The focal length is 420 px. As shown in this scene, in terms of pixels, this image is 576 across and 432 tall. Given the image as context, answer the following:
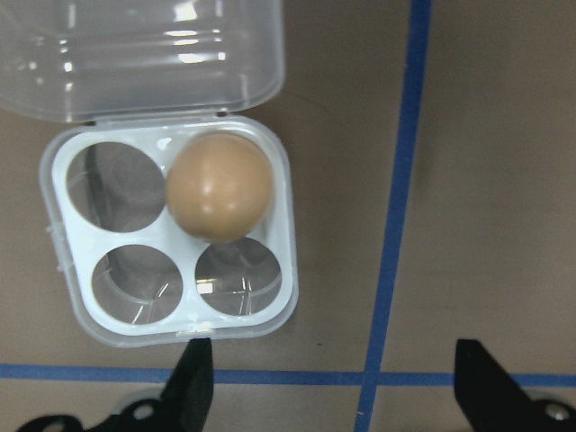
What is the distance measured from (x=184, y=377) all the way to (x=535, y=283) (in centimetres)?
21.5

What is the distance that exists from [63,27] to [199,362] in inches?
6.34

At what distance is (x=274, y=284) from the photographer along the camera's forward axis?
0.710ft

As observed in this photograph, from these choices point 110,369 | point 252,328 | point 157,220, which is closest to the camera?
point 157,220

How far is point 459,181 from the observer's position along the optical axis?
0.22 meters

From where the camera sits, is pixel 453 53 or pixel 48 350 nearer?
pixel 453 53

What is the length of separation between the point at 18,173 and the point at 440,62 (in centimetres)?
21.5

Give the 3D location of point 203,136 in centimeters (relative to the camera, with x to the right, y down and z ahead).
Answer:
(-3.6, -3.3, 17.3)

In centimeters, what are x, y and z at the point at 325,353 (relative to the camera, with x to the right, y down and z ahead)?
(2.0, 8.2, 24.8)

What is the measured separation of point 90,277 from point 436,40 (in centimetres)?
20.0

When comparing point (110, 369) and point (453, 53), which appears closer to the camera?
point (453, 53)

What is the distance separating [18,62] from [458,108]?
0.694 feet

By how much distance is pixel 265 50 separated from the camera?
7.65 inches

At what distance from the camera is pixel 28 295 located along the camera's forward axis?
225 mm

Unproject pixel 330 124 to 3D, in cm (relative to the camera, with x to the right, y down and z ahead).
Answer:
(2.0, -4.6, 20.9)

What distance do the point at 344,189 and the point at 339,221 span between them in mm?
18

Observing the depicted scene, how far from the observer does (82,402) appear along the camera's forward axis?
246 mm

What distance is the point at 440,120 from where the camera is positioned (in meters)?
0.21

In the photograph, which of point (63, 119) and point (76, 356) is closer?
point (63, 119)

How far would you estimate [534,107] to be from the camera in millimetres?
214

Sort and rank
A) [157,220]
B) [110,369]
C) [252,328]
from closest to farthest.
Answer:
[157,220]
[252,328]
[110,369]

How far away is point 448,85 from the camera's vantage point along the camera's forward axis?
0.21 meters

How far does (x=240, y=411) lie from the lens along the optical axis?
10.07 inches
